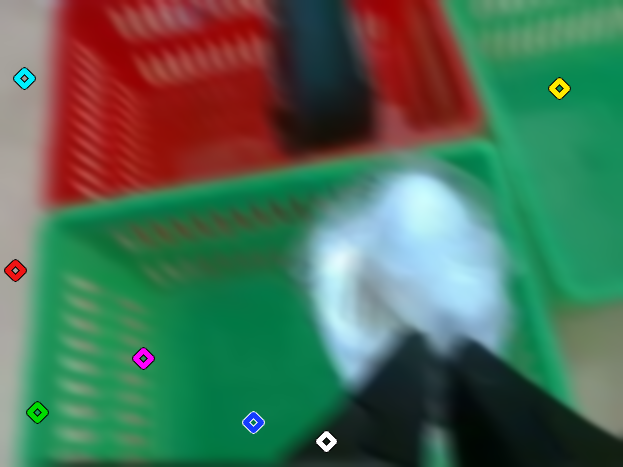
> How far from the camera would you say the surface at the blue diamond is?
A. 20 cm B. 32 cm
A.
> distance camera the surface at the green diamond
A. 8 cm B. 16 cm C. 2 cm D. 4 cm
B.
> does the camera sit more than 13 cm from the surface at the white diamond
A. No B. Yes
A.
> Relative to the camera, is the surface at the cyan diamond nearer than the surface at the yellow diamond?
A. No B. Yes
A.
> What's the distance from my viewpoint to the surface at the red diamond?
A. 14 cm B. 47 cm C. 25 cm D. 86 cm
C.
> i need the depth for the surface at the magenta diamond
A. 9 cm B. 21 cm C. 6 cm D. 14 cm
B.
